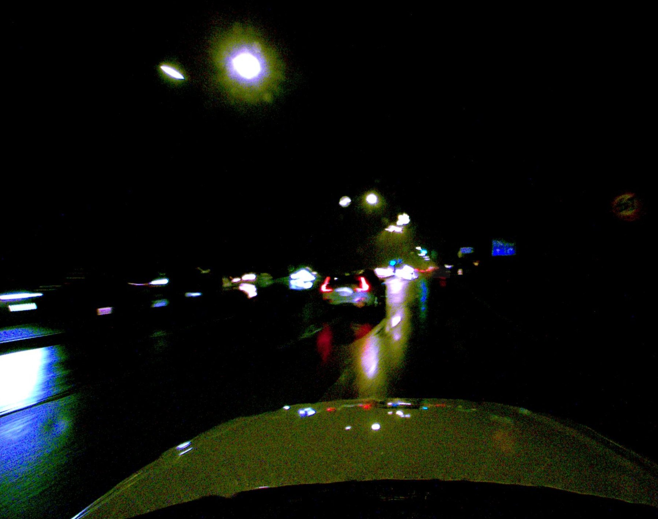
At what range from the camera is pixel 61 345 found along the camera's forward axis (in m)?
7.97

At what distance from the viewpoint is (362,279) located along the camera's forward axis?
37.3 ft

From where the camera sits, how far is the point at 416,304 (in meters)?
14.5

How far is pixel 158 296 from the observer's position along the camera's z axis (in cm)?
2063

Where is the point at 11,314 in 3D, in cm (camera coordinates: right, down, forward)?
(-851, 150, 1148)

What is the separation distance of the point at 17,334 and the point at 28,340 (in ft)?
1.79

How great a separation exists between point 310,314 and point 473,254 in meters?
59.5

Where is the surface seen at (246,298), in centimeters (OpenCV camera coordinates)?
(-355, 175, 1709)

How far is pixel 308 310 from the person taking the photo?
13.1 m

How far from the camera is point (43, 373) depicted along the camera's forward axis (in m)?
5.95

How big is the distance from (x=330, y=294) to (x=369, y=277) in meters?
1.34

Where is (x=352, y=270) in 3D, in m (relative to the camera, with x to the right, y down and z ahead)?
(0.89, 0.38, 12.11)

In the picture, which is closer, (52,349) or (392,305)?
(52,349)

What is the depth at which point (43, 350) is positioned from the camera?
7.53m

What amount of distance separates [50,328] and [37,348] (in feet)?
5.41

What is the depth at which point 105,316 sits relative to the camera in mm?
11120

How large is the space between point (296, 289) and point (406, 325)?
48.6 ft

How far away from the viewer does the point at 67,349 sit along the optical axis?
7.44 m

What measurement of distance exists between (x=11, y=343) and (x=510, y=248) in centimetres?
1752
